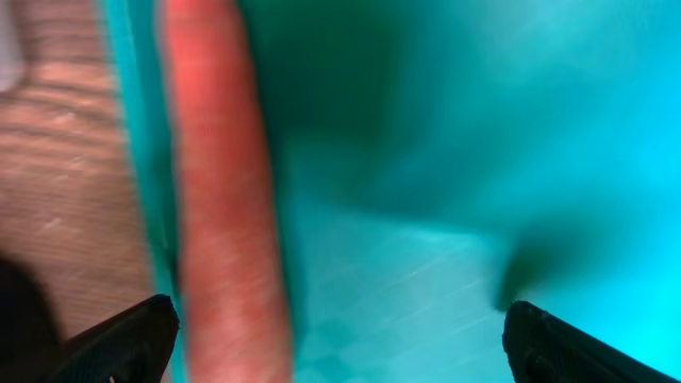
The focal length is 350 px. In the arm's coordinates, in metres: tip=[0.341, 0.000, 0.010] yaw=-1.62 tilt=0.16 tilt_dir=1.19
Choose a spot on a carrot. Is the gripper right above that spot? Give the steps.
Carrot: pixel (232, 285)
Where the gripper would land: (345, 284)
Gap right in the picture ≈ -0.026 m
Gap up in the picture ≈ 0.013 m
Picture right, in the arm's axes = (cos(yaw), sin(yaw)) = (cos(-1.62), sin(-1.62)) = (-0.049, -0.999)
Picture up, in the arm's axes = (-sin(yaw), cos(yaw)) = (0.999, -0.049)
Move = gap right × picture right + gap up × picture up = -0.026 × (-0.049, -0.999) + 0.013 × (0.999, -0.049) = (0.014, 0.025) m
Target = tip + move = (0.341, 0.000) + (0.014, 0.025) = (0.355, 0.025) m
Length of the move = √(0.014² + 0.025²) = 0.029 m
Lined up (within 0.02 m)? 0.029 ≥ 0.02, so no
